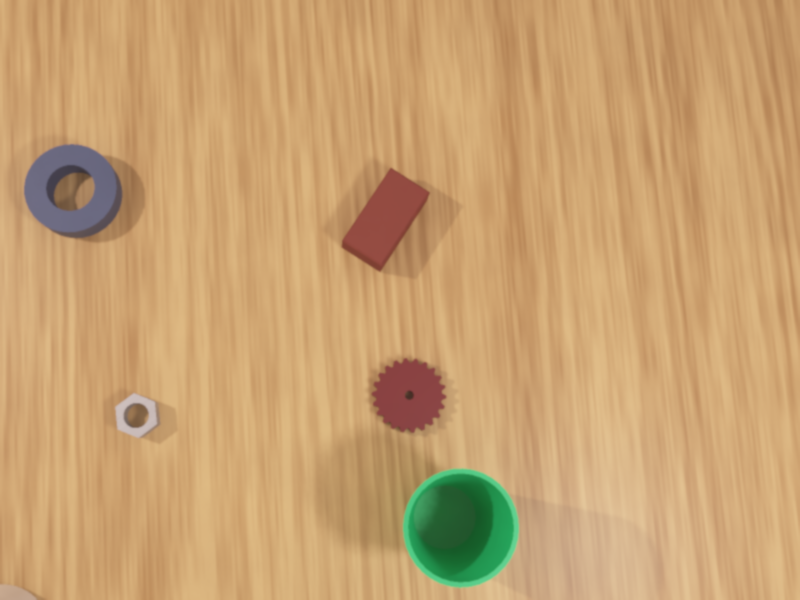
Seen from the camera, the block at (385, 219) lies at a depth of 67 cm.
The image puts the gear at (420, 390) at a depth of 67 cm.
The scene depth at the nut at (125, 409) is 65 cm.
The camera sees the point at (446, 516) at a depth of 66 cm.
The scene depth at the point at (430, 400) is 67 cm.
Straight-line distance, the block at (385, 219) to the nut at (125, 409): 21 cm.
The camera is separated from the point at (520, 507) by 67 cm.
